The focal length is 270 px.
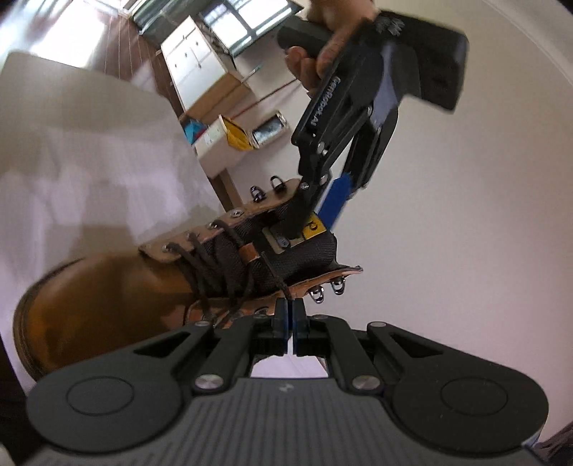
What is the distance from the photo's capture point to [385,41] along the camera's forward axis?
5.64 inches

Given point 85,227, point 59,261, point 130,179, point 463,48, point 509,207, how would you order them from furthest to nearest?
point 509,207
point 130,179
point 85,227
point 59,261
point 463,48

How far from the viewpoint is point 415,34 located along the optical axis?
129 millimetres

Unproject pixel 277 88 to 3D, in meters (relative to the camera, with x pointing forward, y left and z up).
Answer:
(1.739, 0.067, 1.152)

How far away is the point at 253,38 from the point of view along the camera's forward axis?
5.701ft

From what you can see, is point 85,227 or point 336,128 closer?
point 336,128

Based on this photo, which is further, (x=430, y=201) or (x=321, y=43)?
(x=430, y=201)

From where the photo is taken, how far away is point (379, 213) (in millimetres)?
1449

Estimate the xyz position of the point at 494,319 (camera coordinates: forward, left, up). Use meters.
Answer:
(1.110, -1.160, -0.423)

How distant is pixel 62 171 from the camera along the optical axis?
20.3 centimetres

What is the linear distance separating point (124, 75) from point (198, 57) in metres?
0.628

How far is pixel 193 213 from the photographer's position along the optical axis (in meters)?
0.396

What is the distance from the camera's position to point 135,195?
0.298m

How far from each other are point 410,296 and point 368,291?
0.250 m

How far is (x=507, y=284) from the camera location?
3.560 feet

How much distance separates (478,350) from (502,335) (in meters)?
0.170

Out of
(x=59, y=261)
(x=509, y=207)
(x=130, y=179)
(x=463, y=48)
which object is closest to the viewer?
(x=463, y=48)

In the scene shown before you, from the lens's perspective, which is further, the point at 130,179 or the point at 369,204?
the point at 369,204

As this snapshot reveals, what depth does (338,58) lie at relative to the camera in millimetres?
145

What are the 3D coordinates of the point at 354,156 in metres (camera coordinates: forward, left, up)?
(0.231, -0.062, 0.081)

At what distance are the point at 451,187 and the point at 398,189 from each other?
319 millimetres

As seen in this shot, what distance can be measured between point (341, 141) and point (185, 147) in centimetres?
38.8

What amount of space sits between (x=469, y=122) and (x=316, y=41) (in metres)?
1.554
